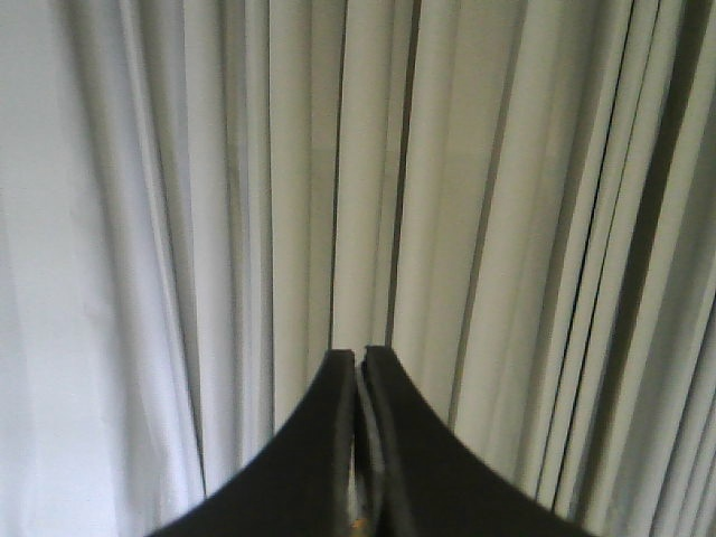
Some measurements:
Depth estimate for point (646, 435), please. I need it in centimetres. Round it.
106 centimetres.
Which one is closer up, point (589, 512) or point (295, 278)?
It looks like point (295, 278) is nearer.
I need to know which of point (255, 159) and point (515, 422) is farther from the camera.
The more distant is point (515, 422).
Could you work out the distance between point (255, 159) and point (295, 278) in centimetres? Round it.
About 21 centimetres.
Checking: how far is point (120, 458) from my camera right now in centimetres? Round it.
The camera is 95 centimetres from point (120, 458).
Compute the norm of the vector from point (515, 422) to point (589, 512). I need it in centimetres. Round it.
roughly 24 centimetres
